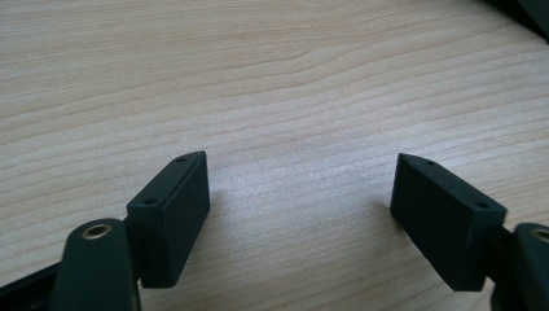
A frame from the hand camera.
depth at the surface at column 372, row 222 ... 105 mm
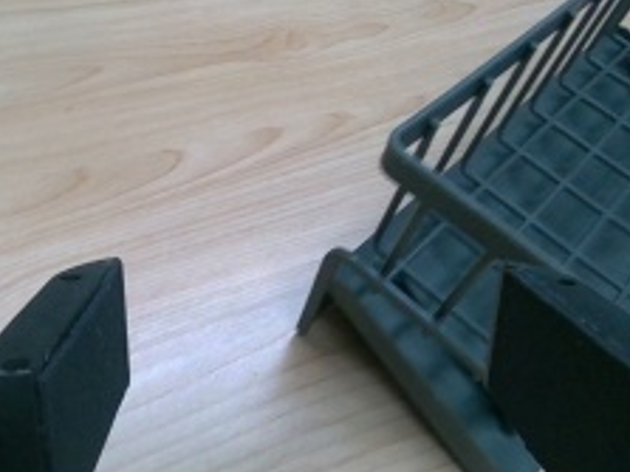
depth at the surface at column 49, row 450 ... 62 mm
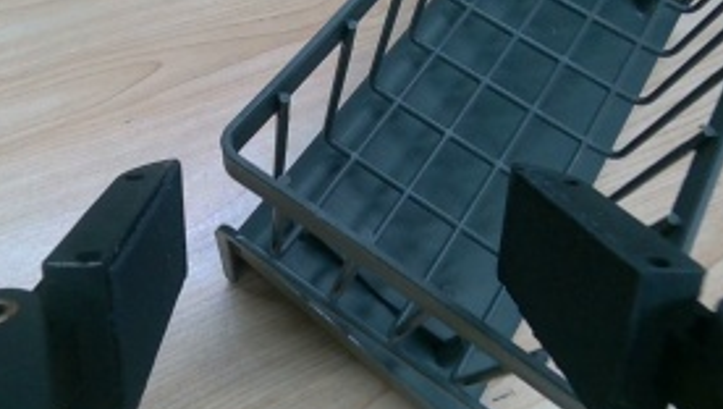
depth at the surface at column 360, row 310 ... 191 mm
